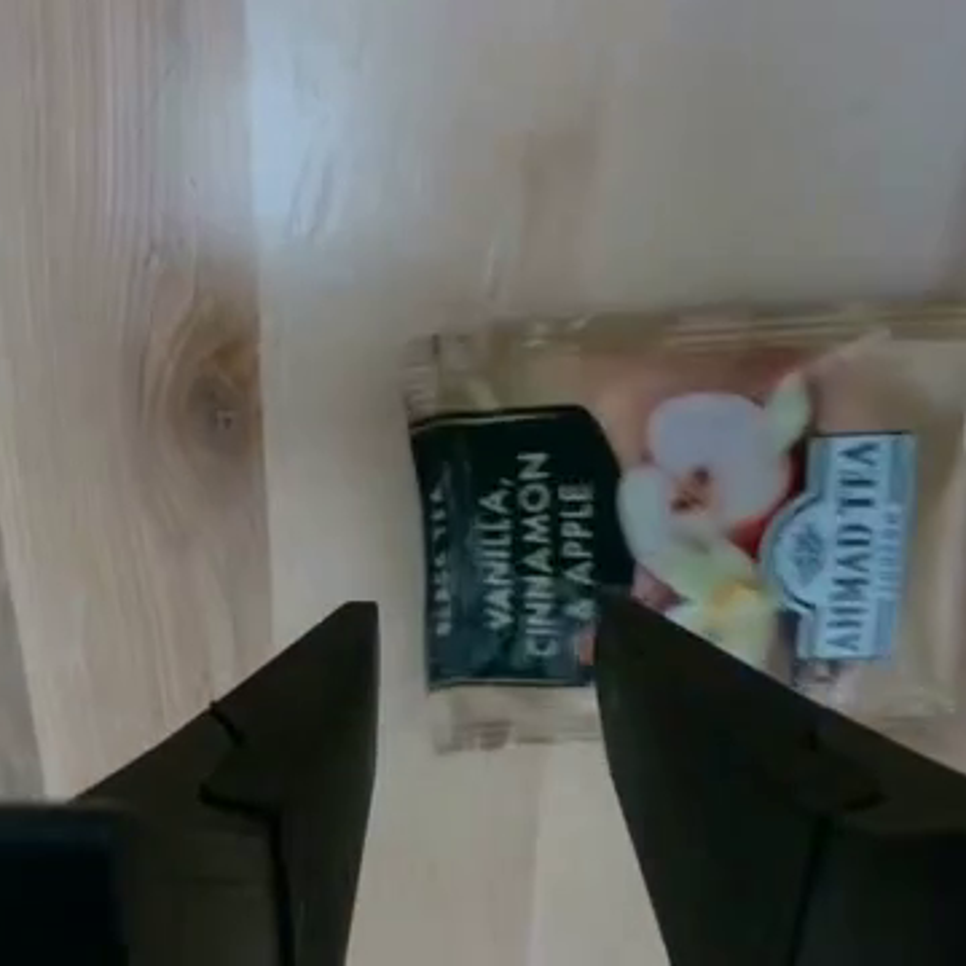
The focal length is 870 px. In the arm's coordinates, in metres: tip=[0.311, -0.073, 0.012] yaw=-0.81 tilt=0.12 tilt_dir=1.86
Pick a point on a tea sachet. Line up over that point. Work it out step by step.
Tea sachet: at (704, 524)
Spot straight below the gripper: (496, 582)
Error right in the image ~ 0.029 m
Error up in the image ~ 0.011 m
Image right, in the arm's axes = (cos(yaw), sin(yaw)) = (cos(-0.81), sin(-0.81)) = (0.689, -0.724)
Image up, in the arm's axes = (-sin(yaw), cos(yaw)) = (0.724, 0.689)
Move = error right * image right + error up * image up = 0.029 * (0.689, -0.724) + 0.011 * (0.724, 0.689) = (0.028, -0.013) m
Target = tip + move = (0.311, -0.073) + (0.028, -0.013) = (0.339, -0.086) m
Length of the move = sqrt(0.028**2 + (-0.013)**2) = 0.031 m
Lined up before the move (within 0.02 m)? 0.031 >= 0.02, so no
